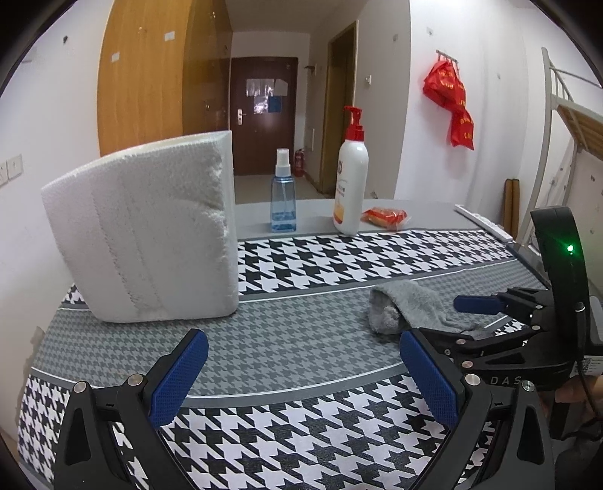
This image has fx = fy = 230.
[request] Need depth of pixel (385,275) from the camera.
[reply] Roughly 28.1 centimetres.
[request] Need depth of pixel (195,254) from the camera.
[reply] Roughly 16.8 centimetres.
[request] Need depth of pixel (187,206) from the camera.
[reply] Roughly 14.5 centimetres.
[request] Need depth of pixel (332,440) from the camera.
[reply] Roughly 12.4 centimetres.
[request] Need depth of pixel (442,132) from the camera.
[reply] Roughly 114.6 centimetres.
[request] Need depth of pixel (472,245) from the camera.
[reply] Roughly 36.9 centimetres.
